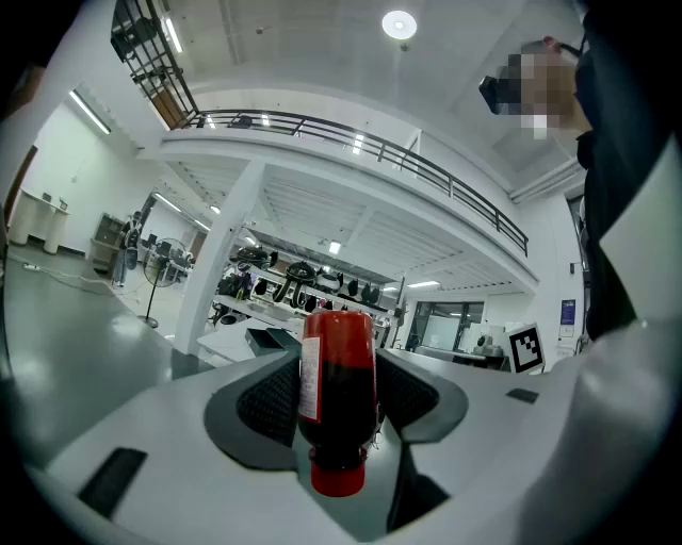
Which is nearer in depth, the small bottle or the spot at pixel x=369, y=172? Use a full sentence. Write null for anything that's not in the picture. Measured from the camera, the closer of the small bottle and the spot at pixel x=369, y=172 is the small bottle.
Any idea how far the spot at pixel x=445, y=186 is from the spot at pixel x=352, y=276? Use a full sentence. The 3D distance between the spot at pixel x=445, y=186 and the spot at pixel x=352, y=276 comes to 2.15 metres.
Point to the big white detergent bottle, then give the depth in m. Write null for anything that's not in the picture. null
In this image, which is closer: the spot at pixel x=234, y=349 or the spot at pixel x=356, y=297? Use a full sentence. The spot at pixel x=234, y=349 and the spot at pixel x=356, y=297 differ in depth, and the closer of them is the spot at pixel x=234, y=349.
